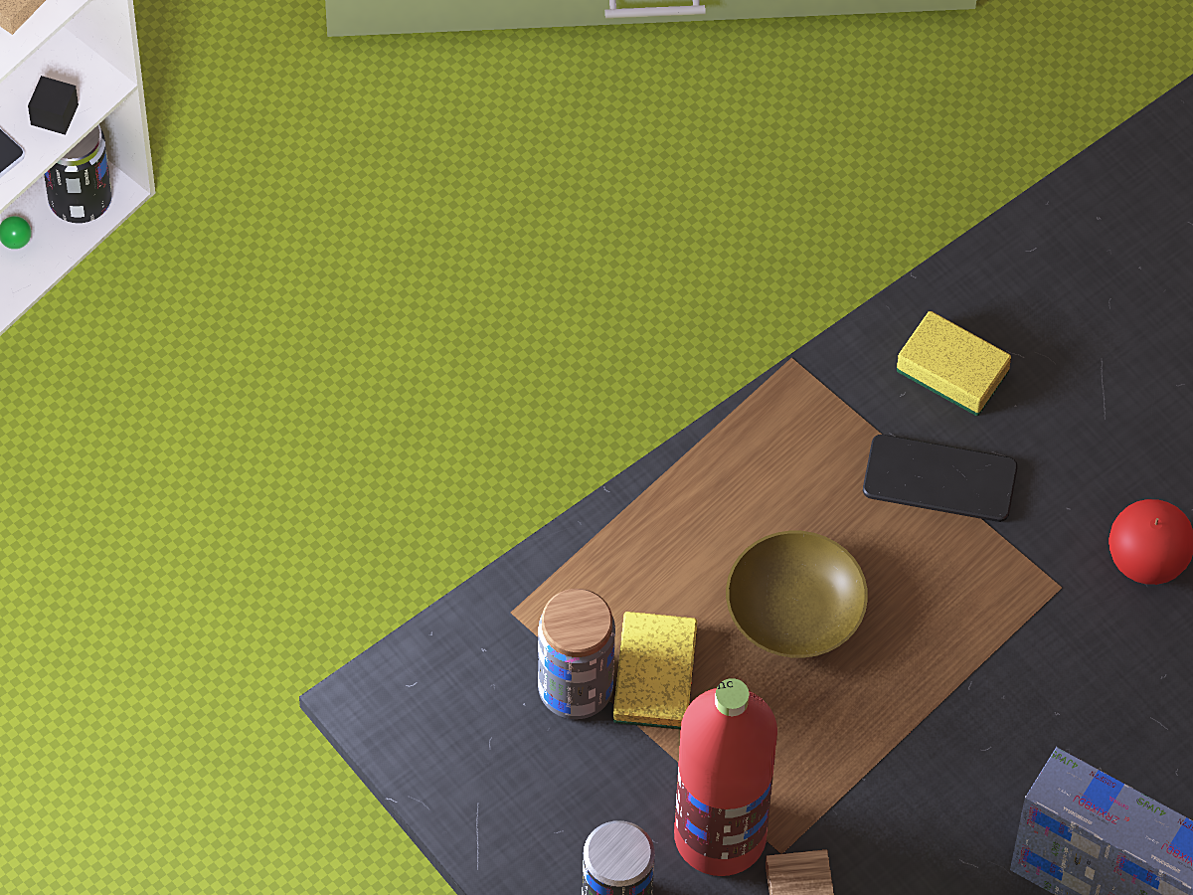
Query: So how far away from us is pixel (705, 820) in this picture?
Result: 4.9 meters
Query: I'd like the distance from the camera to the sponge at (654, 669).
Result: 5.1 meters
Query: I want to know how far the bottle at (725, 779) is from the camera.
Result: 4.8 meters
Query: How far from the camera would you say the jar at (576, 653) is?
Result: 5.0 meters
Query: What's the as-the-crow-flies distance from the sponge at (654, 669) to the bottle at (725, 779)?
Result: 0.3 meters
